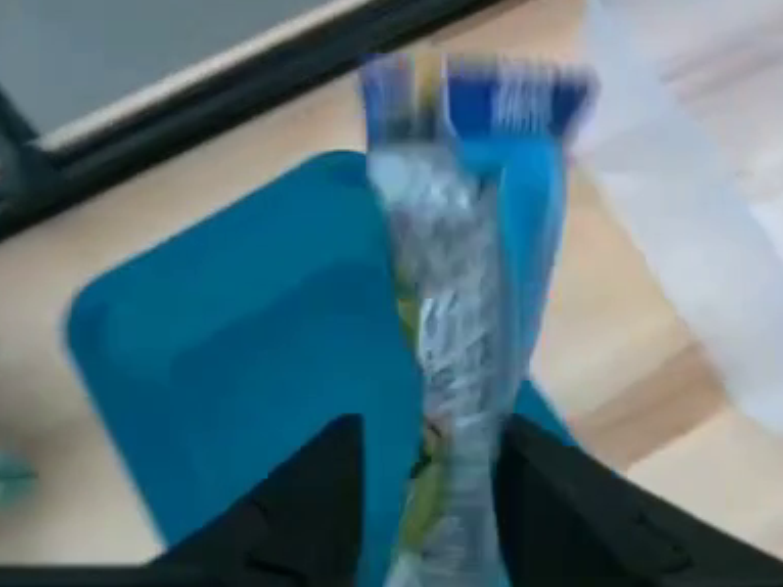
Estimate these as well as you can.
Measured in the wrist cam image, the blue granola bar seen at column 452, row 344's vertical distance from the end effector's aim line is 2 centimeters up.
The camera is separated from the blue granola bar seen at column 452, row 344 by 9 centimeters.
